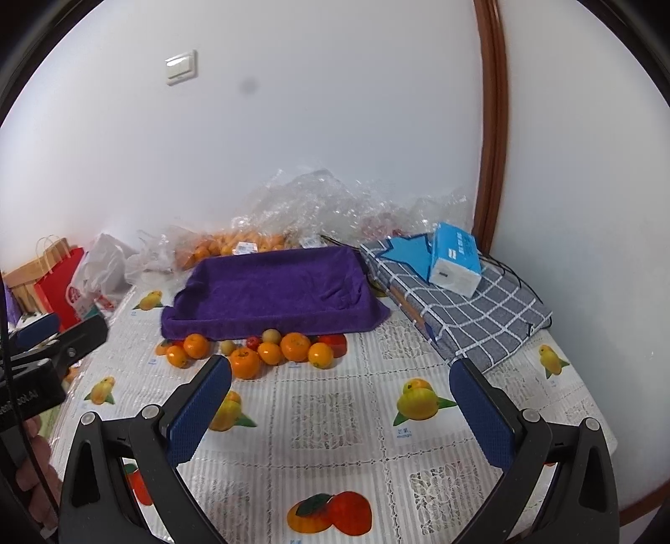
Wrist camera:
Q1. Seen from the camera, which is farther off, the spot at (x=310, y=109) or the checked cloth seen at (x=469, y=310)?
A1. The spot at (x=310, y=109).

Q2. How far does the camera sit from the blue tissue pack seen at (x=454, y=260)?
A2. 40.2 centimeters.

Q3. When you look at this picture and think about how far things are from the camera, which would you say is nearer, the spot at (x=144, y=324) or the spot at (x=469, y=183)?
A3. The spot at (x=144, y=324).

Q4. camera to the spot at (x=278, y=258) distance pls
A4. 53.1 centimeters.

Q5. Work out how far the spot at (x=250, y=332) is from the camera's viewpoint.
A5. 36.8 centimeters.

